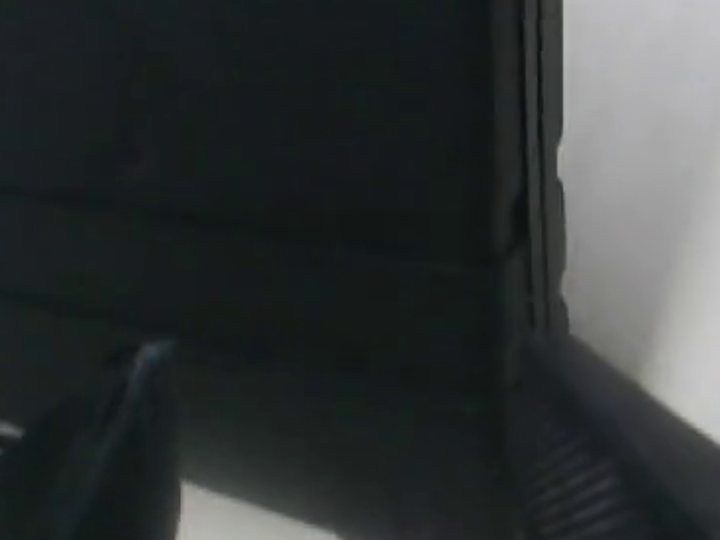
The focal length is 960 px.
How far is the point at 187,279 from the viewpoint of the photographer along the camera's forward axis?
0.276m

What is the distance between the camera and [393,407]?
0.267 metres

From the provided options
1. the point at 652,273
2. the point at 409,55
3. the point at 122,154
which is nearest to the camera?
the point at 409,55

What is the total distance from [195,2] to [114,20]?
1.04 inches

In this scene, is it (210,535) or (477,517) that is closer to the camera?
(477,517)

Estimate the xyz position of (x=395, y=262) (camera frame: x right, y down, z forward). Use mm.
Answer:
(9, -2, 241)

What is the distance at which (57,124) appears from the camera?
10.54 inches

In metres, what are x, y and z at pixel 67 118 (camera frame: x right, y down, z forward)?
(-0.081, -0.042, 0.265)

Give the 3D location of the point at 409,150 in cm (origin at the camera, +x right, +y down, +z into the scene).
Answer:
(1.1, -2.8, 22.3)

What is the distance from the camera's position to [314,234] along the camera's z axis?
247mm

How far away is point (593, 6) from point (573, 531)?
28.1 cm

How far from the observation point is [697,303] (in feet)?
1.009

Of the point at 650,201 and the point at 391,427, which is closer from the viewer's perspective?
the point at 391,427

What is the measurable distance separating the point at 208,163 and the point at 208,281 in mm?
39

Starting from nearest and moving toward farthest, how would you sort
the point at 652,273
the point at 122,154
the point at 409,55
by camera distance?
the point at 409,55 → the point at 122,154 → the point at 652,273

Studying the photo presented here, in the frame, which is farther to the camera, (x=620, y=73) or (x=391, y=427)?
(x=620, y=73)

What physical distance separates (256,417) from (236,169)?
0.084 metres

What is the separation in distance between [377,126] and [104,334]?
130 millimetres

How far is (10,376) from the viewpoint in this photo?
340 millimetres

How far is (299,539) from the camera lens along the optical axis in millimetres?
340

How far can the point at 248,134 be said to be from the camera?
23.9cm

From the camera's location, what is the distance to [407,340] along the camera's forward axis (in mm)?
253

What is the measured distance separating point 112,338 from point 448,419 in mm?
112
